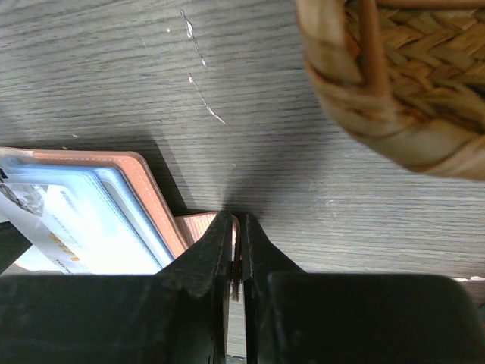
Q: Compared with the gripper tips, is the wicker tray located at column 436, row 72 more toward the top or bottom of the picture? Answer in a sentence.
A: The wicker tray located at column 436, row 72 is closer to the top edge than the gripper tips.
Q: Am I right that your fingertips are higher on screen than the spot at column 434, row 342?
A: Yes.
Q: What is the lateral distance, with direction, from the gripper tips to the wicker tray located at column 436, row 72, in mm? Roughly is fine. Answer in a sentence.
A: Measured sideways from the fingers, the position of the wicker tray located at column 436, row 72 is 37 mm right.
